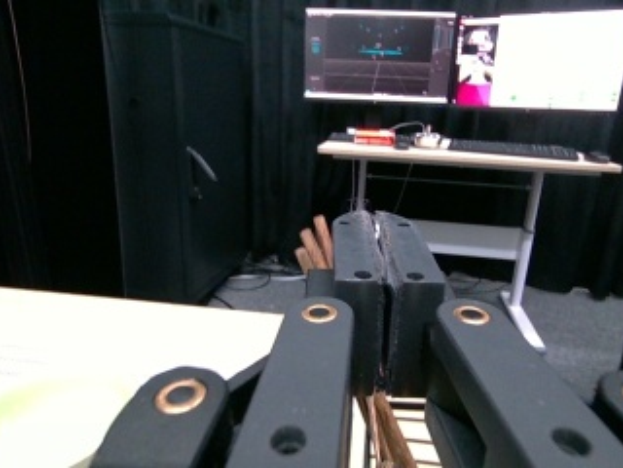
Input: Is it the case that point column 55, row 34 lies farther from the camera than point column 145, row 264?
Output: No
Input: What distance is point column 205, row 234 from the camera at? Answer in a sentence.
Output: That's 1.77 metres.
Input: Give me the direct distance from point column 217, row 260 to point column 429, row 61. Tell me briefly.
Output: roughly 1.23 metres
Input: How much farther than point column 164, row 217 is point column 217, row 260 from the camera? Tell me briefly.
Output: Approximately 0.32 metres.
